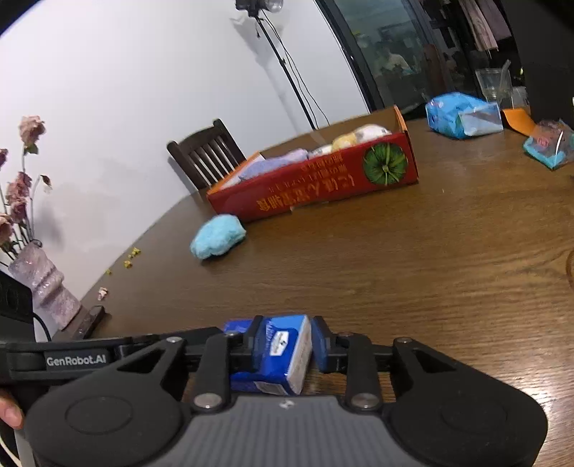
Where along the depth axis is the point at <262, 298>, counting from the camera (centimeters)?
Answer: 25.7 centimeters
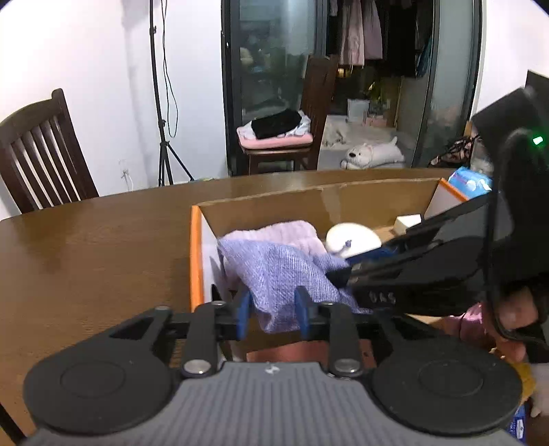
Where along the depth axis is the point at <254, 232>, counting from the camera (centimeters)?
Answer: 25.1 centimeters
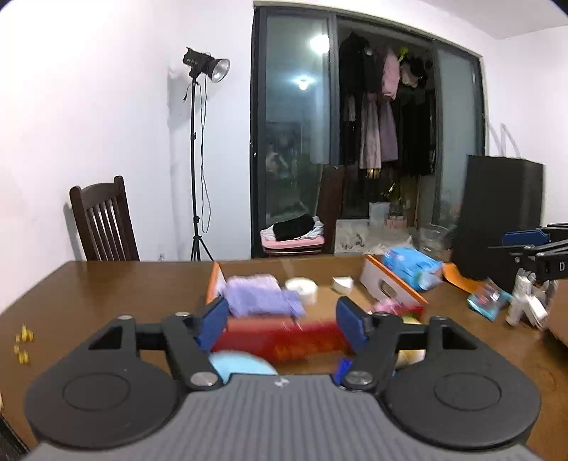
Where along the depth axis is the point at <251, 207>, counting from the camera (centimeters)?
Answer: 197.7 centimeters
